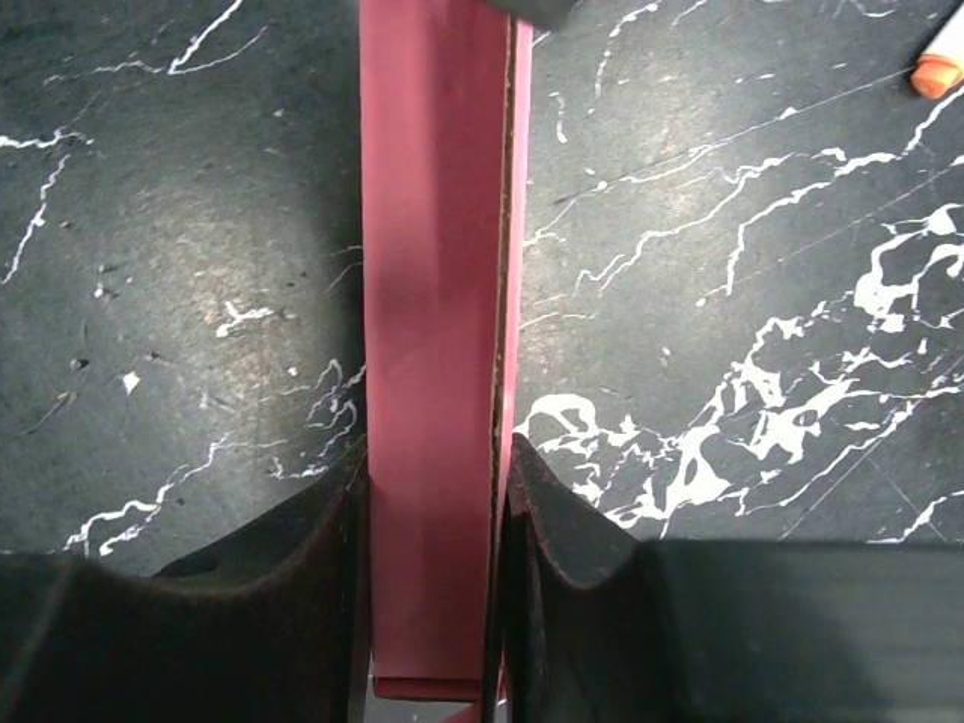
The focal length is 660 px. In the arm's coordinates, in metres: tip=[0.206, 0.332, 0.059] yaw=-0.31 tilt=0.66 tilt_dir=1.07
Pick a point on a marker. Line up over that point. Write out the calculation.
Marker: at (951, 68)
Spot straight below the gripper: (441, 445)
Error right in the picture: about 0.148 m
Error up in the picture: about 0.092 m
Picture right, in the arm's axes = (cos(yaw), sin(yaw)) = (cos(-0.31), sin(-0.31)) = (0.952, -0.305)
Picture up, in the arm's axes = (-sin(yaw), cos(yaw)) = (0.305, 0.952)
Move = error right * picture right + error up * picture up = 0.148 * (0.952, -0.305) + 0.092 * (0.305, 0.952) = (0.169, 0.042) m
New position = tip + move = (0.206, 0.332) + (0.169, 0.042) = (0.375, 0.374) m
Distance to move = sqrt(0.169^2 + 0.042^2) = 0.174 m
Lined up already (within 0.02 m)? 0.174 >= 0.02, so no
